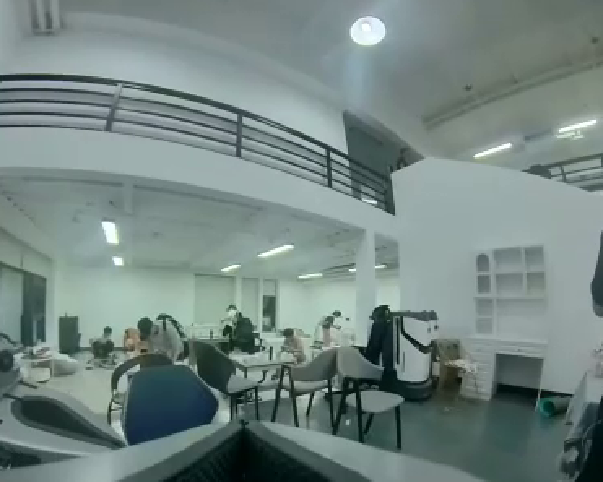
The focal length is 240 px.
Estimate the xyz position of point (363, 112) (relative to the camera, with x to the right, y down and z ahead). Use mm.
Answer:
(1640, -3276, 6339)

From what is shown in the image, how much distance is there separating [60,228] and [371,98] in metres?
8.208

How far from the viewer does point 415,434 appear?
2157mm

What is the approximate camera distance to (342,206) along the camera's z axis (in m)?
4.583

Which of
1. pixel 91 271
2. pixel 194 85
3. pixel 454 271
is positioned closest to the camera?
pixel 194 85

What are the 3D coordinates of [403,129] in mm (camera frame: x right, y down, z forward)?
(3145, -3422, 7509)

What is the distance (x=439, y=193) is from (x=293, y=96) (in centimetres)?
355.1

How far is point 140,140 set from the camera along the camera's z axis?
2.657m

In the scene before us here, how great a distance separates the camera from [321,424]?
2.374 meters

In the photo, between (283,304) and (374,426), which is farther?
(283,304)

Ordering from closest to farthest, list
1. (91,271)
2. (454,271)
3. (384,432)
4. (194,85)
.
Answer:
(384,432) → (194,85) → (454,271) → (91,271)

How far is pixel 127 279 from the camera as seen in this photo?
248.68 inches

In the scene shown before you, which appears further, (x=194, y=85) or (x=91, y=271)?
(x=91, y=271)

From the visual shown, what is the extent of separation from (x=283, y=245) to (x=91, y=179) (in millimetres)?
4352

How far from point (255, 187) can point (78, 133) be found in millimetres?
2432

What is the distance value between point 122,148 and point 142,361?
2.548 m

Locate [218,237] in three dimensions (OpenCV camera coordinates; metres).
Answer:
(-1.840, -0.114, 5.371)

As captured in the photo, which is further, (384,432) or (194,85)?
(194,85)

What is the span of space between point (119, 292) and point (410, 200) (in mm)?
8293

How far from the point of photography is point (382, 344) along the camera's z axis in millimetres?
3153

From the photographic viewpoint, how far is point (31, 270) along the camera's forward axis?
3.959 metres

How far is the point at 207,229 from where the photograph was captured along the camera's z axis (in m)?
4.887

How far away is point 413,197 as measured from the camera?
5581 millimetres
